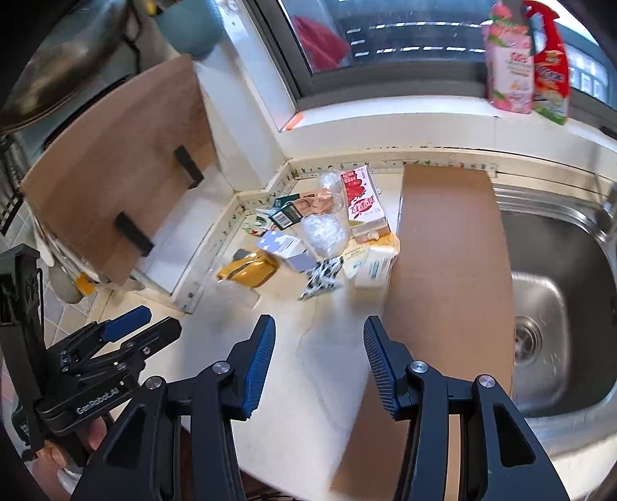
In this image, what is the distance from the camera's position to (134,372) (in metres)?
0.112

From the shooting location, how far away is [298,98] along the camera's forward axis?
507mm

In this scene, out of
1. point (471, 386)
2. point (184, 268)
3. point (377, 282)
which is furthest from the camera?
point (184, 268)

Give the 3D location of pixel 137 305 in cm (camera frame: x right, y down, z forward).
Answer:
(-46.8, 11.2, 50.8)

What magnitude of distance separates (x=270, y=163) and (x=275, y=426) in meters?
0.492

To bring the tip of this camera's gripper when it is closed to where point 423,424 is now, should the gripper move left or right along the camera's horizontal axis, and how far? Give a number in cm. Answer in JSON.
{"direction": "right", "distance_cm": 2.9}

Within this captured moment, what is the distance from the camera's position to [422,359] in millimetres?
242

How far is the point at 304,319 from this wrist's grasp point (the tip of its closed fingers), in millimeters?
203

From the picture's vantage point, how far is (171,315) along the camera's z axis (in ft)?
1.398

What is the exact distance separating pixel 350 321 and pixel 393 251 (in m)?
0.106

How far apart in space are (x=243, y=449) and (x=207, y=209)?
451mm

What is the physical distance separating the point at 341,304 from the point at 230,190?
0.374m

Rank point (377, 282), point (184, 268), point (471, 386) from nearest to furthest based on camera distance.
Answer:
point (471, 386) < point (377, 282) < point (184, 268)

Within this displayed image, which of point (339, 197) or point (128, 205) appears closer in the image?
point (128, 205)

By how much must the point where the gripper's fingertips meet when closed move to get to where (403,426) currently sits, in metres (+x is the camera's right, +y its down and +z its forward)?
(0.097, 0.142, 0.077)

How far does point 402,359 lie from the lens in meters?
0.083

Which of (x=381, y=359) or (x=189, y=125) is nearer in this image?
(x=381, y=359)

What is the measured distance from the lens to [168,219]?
388mm

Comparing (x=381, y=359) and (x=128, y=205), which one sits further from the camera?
(x=128, y=205)

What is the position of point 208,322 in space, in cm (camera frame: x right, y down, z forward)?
(-18.3, 10.3, 38.1)

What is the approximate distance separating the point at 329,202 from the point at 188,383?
37.5cm

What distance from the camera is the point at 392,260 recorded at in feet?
0.978

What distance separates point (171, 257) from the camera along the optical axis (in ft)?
1.315

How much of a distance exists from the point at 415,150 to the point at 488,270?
10.68 inches

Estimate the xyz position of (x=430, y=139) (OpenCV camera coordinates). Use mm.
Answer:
(223, -236, 380)

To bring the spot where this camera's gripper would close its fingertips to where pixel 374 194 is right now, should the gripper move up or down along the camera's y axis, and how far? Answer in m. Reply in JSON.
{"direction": "up", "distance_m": 0.142}

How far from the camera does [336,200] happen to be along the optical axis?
414mm
